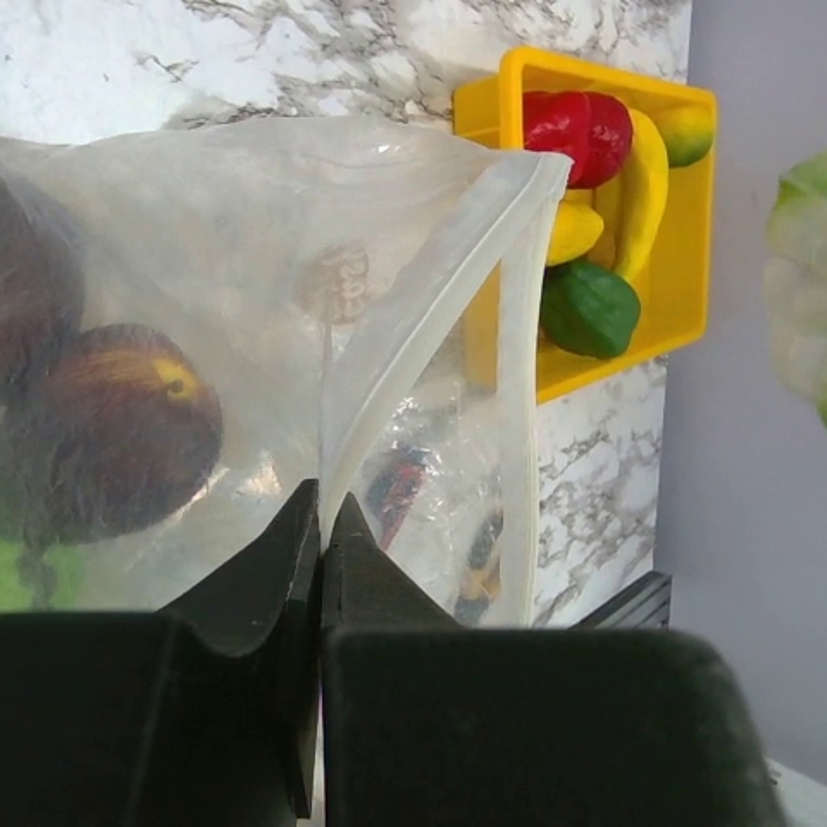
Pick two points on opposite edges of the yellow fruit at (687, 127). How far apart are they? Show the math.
Actual size ≈ 5.4 cm
Edge pixels: (679, 106), (700, 159)
Size in the image = √((700 - 679)² + (159 - 106)²) = 57 px
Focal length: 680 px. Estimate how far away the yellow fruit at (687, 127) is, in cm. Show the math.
Depth = focal length · actual size / size in the image = 680 · 5.4 / 57 = 64.4 cm
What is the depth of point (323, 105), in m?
0.410
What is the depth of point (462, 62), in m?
0.494
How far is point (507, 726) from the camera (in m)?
0.031
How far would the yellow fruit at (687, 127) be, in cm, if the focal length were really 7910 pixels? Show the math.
Depth = focal length · actual size / size in the image = 7910 · 5.4 / 57 = 749.4 cm
